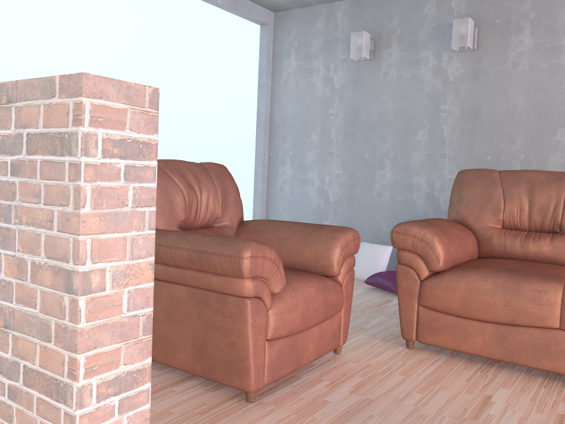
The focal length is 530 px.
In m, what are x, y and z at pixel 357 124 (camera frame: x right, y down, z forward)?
(0.67, -0.79, 4.73)

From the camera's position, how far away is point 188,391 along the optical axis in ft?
6.86

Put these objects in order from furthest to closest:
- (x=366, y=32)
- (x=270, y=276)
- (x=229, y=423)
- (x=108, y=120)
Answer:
1. (x=366, y=32)
2. (x=270, y=276)
3. (x=229, y=423)
4. (x=108, y=120)

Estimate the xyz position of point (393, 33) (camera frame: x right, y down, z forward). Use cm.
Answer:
(96, -154, 450)

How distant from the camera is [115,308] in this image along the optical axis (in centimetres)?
116

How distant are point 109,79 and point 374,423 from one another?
1.47 meters

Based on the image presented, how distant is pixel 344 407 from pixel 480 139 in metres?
2.83

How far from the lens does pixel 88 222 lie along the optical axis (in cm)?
108

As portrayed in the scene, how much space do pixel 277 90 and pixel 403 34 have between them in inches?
53.5

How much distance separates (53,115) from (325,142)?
12.9 ft

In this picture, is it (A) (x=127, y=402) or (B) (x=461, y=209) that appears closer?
(A) (x=127, y=402)

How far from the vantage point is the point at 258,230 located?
2746mm

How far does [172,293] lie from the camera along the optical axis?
2.11m

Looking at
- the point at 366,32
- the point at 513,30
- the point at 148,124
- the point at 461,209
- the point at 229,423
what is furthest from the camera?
the point at 366,32

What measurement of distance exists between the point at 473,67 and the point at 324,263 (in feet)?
8.35

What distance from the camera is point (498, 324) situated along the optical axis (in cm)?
245

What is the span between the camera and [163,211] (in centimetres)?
238

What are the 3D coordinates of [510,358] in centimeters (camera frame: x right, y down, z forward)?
(105, 67, 241)

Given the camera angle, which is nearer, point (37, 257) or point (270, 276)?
point (37, 257)

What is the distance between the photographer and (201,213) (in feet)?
8.61

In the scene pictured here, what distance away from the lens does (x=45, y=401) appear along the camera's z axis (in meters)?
1.16

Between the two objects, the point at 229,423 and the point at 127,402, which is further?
the point at 229,423

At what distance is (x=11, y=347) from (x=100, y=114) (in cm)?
60
